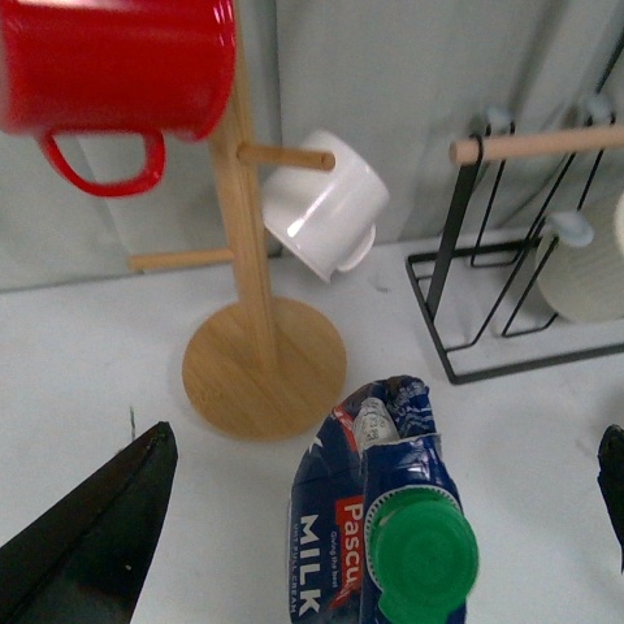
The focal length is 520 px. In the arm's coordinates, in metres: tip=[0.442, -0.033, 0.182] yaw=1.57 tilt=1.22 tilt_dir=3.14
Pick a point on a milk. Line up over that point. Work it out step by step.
Milk: pixel (369, 521)
Where the gripper would land: (341, 582)
Error right in the image ~ 0.005 m
Error up in the image ~ 0.002 m
Image right, in the arm's axes = (cos(yaw), sin(yaw)) = (cos(1.57), sin(1.57)) = (0.001, 1.000)
Image up, in the arm's axes = (-sin(yaw), cos(yaw)) = (-1.000, 0.001)
Move = error right * image right + error up * image up = 0.005 * (0.001, 1.000) + 0.002 * (-1.000, 0.001) = (-0.002, 0.005) m
Target = tip + move = (0.442, -0.033) + (-0.002, 0.005) = (0.440, -0.028) m
Distance to move = sqrt((-0.002)**2 + 0.005**2) = 0.005 m
Lined up before moving (within 0.02 m)? 0.005 < 0.02, so yes
